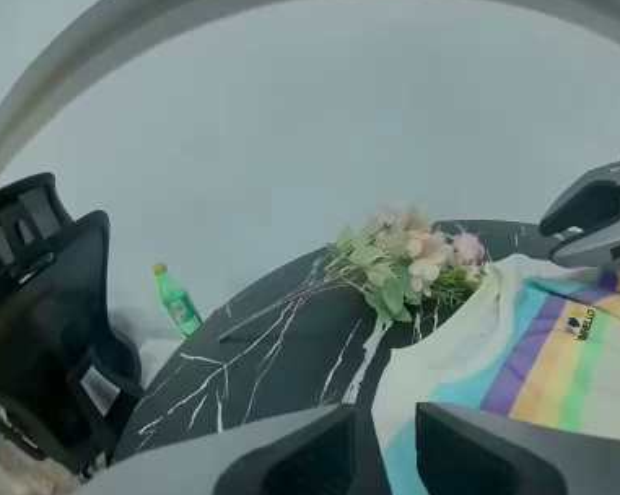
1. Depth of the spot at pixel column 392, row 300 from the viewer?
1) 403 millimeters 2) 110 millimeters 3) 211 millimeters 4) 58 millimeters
3
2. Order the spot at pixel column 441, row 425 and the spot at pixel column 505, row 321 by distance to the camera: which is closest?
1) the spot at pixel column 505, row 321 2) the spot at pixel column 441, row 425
2
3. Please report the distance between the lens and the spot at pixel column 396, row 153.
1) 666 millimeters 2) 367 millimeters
1
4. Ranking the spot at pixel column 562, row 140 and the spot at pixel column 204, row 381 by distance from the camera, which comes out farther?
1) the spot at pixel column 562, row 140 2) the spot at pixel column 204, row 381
1
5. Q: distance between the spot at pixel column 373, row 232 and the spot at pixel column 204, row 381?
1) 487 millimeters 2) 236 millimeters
2
